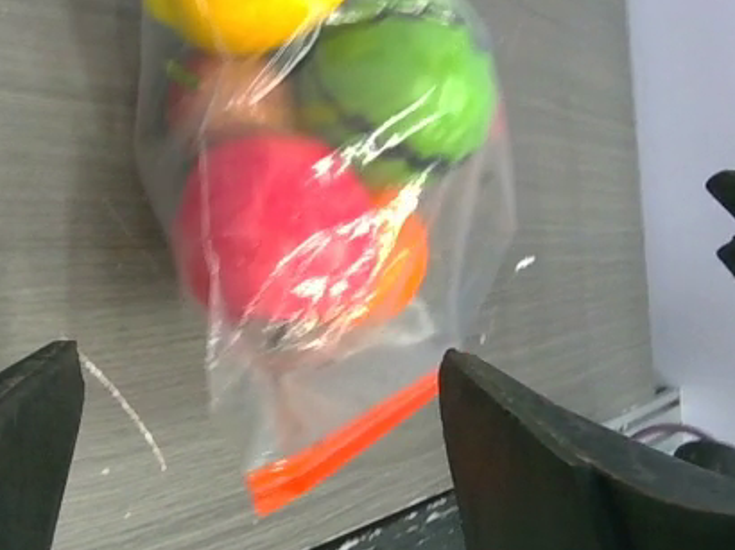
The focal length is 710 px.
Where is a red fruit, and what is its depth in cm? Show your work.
Location: (275, 230)
Opposite edges: (176, 224), (375, 229)
Span in pixels = sqrt((375 - 176)**2 + (229 - 224)**2) = 199 px
True span ~ 7.8 cm
Distance = focal length * true span / span in pixels = 710 * 7.8 / 199 = 27.8 cm
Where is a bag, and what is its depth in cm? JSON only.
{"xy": [323, 137], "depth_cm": 26.8}
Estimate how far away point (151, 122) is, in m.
0.314
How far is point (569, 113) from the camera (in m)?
0.643
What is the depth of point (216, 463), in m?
0.339
